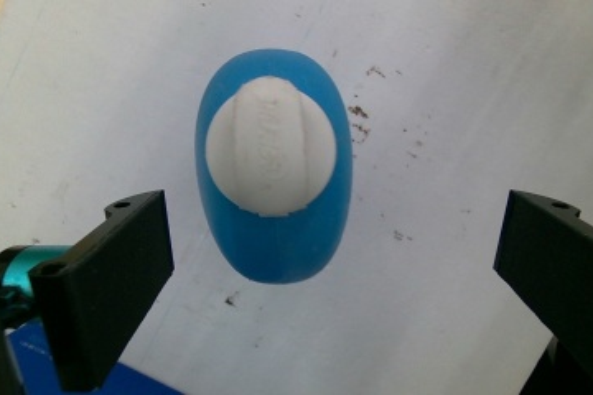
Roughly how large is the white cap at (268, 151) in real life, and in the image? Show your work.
True size ≈ 3.1 cm
Endpoints: (225, 195), (316, 104)
Size in pixels = sqrt((316 - 225)^2 + (195 - 104)^2) = 129 px
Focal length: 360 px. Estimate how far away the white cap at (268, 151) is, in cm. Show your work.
Distance from the camera = focal length * true size / size in pixels = 360 * 3.1 / 129 = 8.7 cm
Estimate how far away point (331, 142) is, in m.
0.090
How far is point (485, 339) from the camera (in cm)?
30.0
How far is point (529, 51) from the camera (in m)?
0.287
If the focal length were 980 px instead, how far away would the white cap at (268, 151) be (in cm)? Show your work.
Distance from the camera = focal length * true size / size in pixels = 980 * 3.1 / 129 = 23.6 cm
